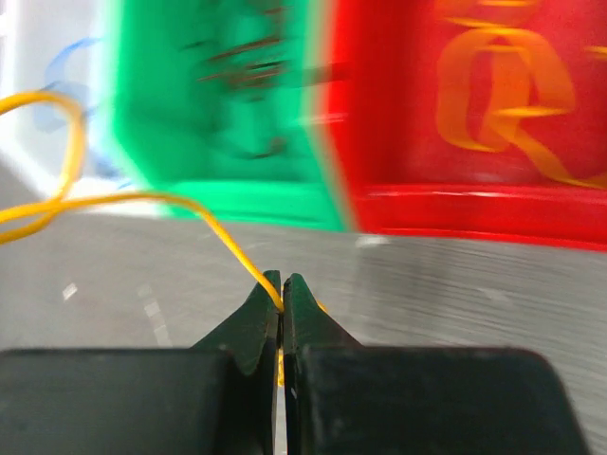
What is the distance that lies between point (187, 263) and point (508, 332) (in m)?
0.200

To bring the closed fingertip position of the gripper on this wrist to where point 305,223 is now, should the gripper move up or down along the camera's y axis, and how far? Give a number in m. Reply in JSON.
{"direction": "up", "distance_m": 0.022}

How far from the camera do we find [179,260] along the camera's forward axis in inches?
11.26

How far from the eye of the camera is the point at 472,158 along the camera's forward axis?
192 millimetres

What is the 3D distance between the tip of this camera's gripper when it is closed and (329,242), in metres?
0.086

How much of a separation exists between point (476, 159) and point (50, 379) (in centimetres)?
19.4

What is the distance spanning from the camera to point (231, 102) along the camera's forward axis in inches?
10.06

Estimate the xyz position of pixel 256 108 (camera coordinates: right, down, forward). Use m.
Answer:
(-0.029, -0.072, 0.248)

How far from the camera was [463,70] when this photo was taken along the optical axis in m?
0.195

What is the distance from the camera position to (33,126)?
27.3cm

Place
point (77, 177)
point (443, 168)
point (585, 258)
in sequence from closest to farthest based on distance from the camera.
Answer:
point (585, 258) → point (443, 168) → point (77, 177)

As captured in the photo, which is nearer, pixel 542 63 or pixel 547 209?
pixel 547 209

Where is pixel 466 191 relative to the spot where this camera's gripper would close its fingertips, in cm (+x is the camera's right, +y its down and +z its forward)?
(6.8, -3.3, 0.5)

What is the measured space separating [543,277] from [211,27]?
0.224 m

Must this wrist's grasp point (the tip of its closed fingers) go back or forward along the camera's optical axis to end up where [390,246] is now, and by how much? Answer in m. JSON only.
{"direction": "forward", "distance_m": 0.065}

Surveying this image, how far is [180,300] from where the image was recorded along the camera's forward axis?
0.933ft

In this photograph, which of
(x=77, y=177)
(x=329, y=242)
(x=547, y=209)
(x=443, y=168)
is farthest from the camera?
(x=77, y=177)

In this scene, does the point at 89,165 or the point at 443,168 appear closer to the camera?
the point at 443,168

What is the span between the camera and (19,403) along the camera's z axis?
3.0cm

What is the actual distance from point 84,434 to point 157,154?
21.2 cm

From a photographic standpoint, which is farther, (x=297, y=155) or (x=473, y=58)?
(x=297, y=155)

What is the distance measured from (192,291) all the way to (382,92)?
183 mm

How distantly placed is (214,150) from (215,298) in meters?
0.096

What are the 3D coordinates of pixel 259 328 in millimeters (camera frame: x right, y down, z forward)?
(-10, 22, 91)

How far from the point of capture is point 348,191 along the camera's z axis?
170mm

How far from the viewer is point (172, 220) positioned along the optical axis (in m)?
0.291

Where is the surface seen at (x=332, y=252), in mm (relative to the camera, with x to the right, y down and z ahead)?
(16, 14, 230)
